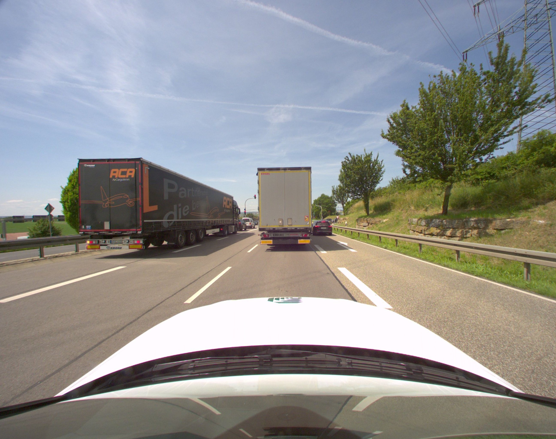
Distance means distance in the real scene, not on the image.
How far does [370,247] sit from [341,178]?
13.1m

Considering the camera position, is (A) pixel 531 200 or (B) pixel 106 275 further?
(A) pixel 531 200

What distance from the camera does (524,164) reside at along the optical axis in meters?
11.2

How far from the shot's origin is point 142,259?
8.22 meters

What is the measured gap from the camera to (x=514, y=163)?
11907 mm

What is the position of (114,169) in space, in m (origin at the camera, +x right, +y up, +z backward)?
(-6.59, 1.88, -8.19)

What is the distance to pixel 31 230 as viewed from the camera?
36476 millimetres

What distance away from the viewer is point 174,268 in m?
6.63

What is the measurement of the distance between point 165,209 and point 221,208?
8163 mm

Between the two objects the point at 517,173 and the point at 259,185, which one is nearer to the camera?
the point at 259,185

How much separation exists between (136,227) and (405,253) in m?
11.2

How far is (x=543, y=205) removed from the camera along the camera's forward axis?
8450 millimetres

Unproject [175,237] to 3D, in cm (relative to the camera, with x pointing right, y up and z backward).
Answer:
(-551, -99, -1078)

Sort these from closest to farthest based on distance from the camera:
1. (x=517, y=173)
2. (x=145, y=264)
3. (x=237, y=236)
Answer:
(x=145, y=264)
(x=517, y=173)
(x=237, y=236)

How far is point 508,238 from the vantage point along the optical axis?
795cm

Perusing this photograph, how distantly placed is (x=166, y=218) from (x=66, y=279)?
181 inches

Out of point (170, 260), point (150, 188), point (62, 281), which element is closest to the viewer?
point (62, 281)

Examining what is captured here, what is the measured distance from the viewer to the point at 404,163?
36.1ft

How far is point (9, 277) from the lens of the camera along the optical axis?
574 centimetres

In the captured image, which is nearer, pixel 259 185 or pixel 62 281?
pixel 62 281

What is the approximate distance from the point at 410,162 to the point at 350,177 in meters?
12.3

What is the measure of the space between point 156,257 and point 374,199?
1129 inches

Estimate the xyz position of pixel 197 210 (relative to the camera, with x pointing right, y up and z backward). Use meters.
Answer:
(-5.37, 0.50, -13.20)
